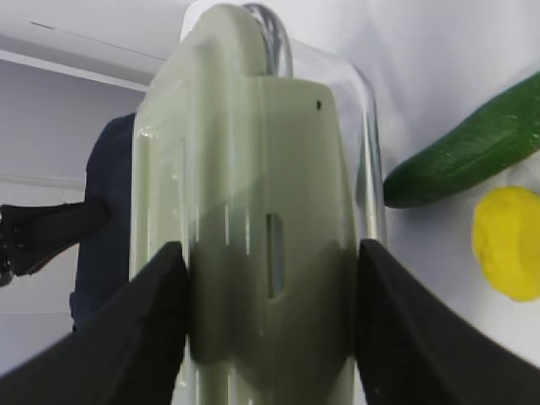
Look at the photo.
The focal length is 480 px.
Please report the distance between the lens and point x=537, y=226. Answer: around 28.1 cm
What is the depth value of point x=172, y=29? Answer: around 104.0 cm
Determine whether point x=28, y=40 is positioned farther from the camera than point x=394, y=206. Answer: yes
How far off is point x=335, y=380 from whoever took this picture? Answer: around 10.9 cm
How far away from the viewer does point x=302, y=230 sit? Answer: around 10.2 cm
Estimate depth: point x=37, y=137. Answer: around 144.6 cm
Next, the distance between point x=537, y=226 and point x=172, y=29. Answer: around 92.8 cm
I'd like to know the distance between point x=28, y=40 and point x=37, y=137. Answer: around 29.2 cm
